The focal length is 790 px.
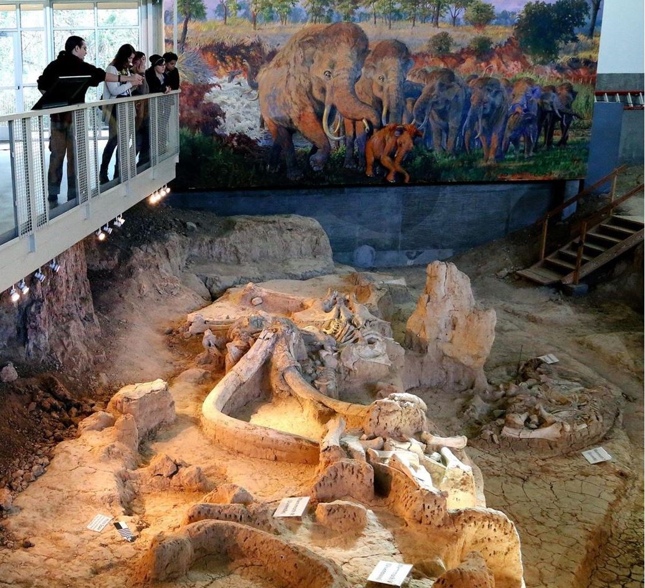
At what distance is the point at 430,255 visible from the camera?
18.4 meters

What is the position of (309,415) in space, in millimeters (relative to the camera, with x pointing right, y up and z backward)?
(-151, -1405, -9148)

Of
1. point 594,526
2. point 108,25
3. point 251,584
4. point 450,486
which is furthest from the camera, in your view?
point 108,25

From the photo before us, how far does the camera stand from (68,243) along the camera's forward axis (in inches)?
306

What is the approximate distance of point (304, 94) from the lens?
16484mm

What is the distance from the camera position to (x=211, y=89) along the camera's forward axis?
1608cm

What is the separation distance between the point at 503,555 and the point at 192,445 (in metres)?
3.57

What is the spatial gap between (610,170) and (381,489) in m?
14.0

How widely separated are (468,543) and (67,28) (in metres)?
10.7

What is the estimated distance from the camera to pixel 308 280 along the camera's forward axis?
14.4 meters

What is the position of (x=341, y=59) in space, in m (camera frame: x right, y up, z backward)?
(0.40, 4.88, -16.48)

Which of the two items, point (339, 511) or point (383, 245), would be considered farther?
point (383, 245)

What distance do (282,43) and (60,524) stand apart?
11.8 m

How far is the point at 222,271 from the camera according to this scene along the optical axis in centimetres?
1470

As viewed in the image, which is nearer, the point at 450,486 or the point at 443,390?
the point at 450,486

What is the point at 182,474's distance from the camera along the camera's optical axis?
7660mm

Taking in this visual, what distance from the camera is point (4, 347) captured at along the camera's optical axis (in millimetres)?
9367

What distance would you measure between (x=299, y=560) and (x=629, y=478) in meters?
5.56

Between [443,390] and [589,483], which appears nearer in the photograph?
[589,483]

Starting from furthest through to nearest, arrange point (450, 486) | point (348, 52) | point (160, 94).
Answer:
point (348, 52), point (160, 94), point (450, 486)

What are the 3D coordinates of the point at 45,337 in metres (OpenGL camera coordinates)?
(-3.45, -0.54, -9.87)

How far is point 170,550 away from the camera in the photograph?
590 cm

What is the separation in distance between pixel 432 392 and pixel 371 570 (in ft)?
19.3
